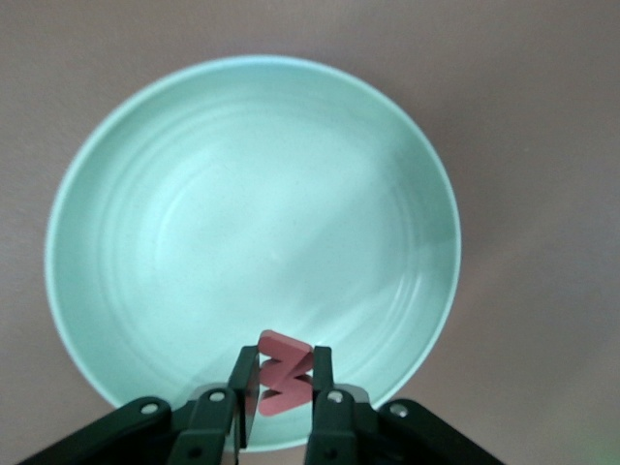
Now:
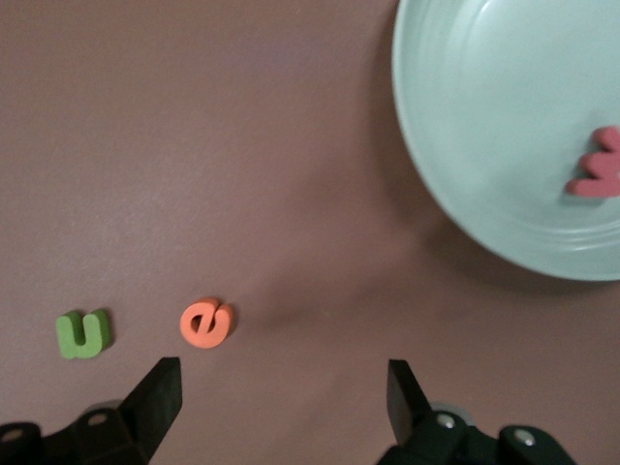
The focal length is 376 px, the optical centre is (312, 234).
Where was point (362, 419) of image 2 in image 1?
out of view
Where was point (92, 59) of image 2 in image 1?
out of view
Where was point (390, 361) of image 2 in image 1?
on the gripper
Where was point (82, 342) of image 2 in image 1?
out of view
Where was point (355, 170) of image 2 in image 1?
[58, 360]
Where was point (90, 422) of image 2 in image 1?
on the gripper
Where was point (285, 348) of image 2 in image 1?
out of view
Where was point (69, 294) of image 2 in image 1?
out of view
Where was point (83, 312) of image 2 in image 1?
out of view
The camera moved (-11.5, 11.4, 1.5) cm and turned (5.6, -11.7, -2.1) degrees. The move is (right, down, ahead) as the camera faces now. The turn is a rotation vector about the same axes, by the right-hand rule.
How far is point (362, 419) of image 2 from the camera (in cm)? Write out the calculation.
In image 1: out of view, so can't triangulate
Depth by eye ≈ 21.1 cm
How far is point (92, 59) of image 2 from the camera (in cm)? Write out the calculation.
In image 1: out of view, so can't triangulate
Depth by eye ≈ 18.8 cm
